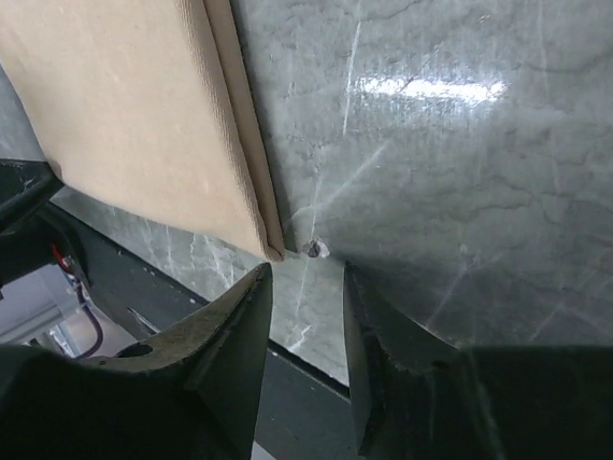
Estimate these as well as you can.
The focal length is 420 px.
- So which is further, the point at [82, 183] or the point at [71, 253]?
- That would be the point at [71, 253].
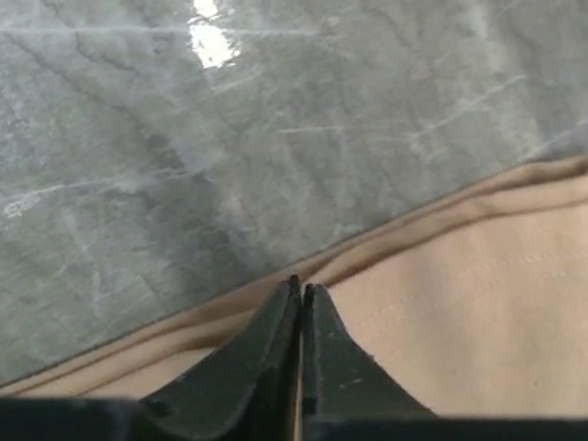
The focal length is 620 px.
- So which is further, the point at [417, 357] or the point at [162, 111]?
- That would be the point at [417, 357].
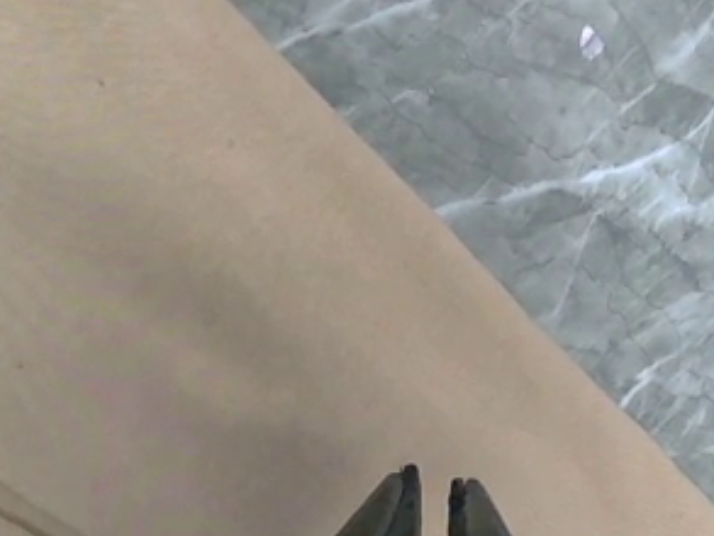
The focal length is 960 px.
- So which is further, the point at [527, 378] or the point at [76, 125]?
- That would be the point at [527, 378].
